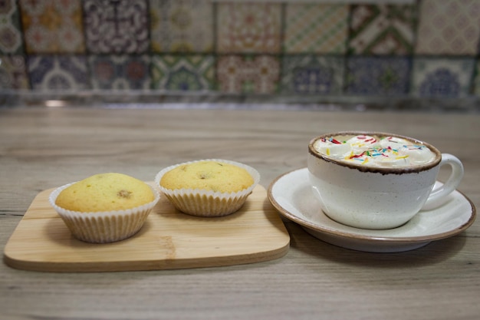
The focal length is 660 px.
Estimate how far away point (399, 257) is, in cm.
47.6
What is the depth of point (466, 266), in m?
0.467
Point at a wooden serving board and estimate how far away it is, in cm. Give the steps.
Location: (151, 240)
Edges: (6, 247), (287, 233)
Span in the image = sqrt((287 - 6)**2 + (247 - 233)**2) = 281 px
Actual span ~ 20.3 cm
Depth = focal length * actual span / span in the image = 660 * 20.3 / 281 = 47.7 cm
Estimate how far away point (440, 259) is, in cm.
47.4
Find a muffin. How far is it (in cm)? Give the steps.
Location: (104, 206)
Edges: (55, 209), (157, 201)
Span in the image = sqrt((157 - 55)**2 + (209 - 201)**2) = 102 px
Actual span ~ 7.4 cm
Depth = focal length * actual span / span in the image = 660 * 7.4 / 102 = 47.9 cm
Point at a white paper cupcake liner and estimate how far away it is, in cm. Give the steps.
Location: (103, 220)
Edges: (63, 220), (144, 221)
Span in the image = sqrt((144 - 63)**2 + (221 - 220)**2) = 81 px
Actual span ~ 5.8 cm
Depth = focal length * actual span / span in the image = 660 * 5.8 / 81 = 47.3 cm
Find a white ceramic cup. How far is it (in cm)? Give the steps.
Location: (378, 186)
Edges: (312, 186), (458, 185)
Span in the image = sqrt((458 - 312)**2 + (186 - 185)**2) = 146 px
Actual span ~ 10.6 cm
Depth = focal length * actual span / span in the image = 660 * 10.6 / 146 = 47.9 cm
